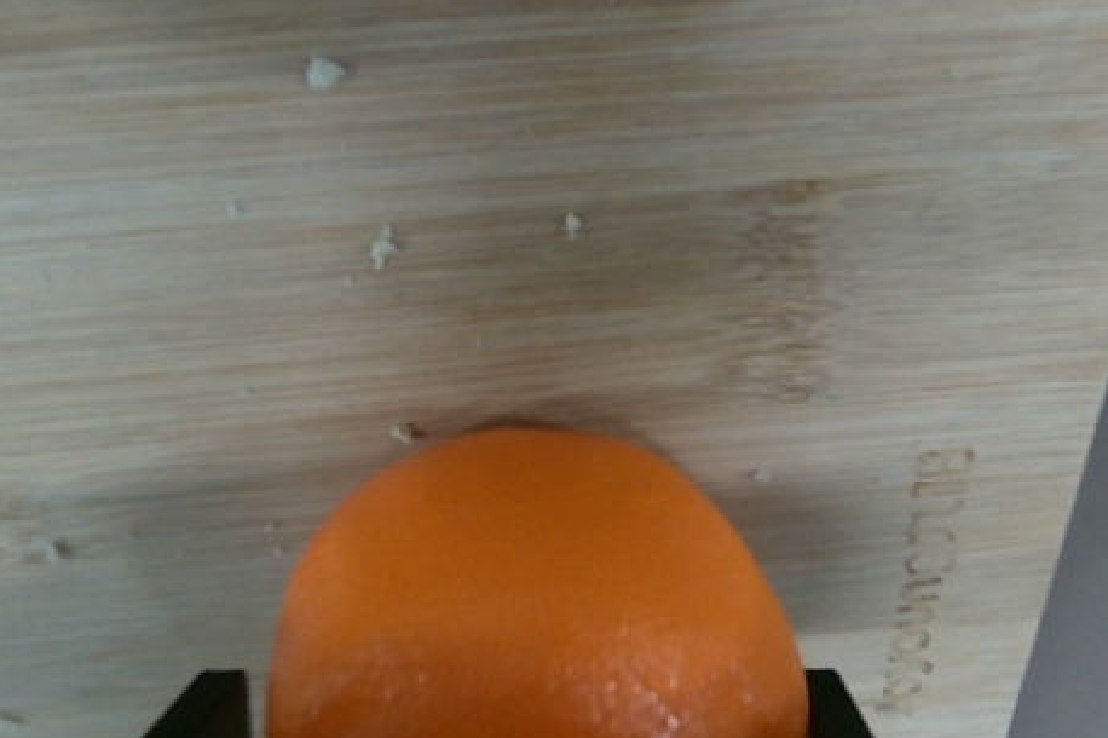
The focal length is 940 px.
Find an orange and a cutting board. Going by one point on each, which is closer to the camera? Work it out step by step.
Orange: pixel (538, 683), depth ~ 10.7 cm
Cutting board: pixel (770, 187), depth ~ 12.8 cm
Compare the depths: 10.7 < 12.8
Closer to the camera: orange
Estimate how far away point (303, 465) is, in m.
0.15
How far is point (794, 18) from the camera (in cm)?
11.7
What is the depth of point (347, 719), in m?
0.11
